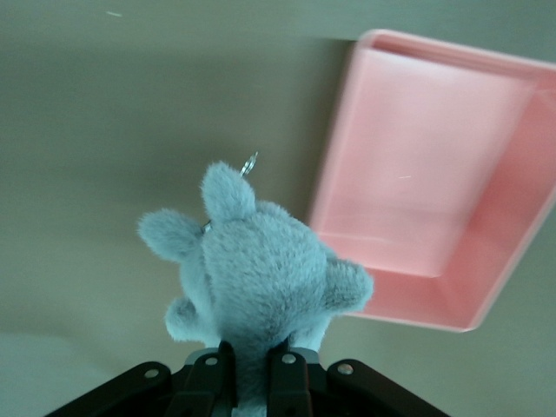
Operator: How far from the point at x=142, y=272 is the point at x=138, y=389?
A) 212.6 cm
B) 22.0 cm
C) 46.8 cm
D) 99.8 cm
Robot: C) 46.8 cm
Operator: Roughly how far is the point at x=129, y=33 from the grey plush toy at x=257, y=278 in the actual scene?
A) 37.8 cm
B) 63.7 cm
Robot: A) 37.8 cm
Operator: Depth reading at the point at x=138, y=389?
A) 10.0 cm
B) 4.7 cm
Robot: A) 10.0 cm
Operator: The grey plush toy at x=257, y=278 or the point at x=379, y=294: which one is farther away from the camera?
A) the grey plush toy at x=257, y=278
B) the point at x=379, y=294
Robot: B) the point at x=379, y=294
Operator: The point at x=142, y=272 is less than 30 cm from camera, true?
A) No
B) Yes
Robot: A) No
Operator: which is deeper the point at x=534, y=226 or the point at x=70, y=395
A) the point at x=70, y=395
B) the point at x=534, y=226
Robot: A) the point at x=70, y=395
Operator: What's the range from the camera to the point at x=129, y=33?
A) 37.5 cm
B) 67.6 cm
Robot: A) 37.5 cm
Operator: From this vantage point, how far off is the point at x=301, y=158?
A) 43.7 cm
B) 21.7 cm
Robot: A) 43.7 cm
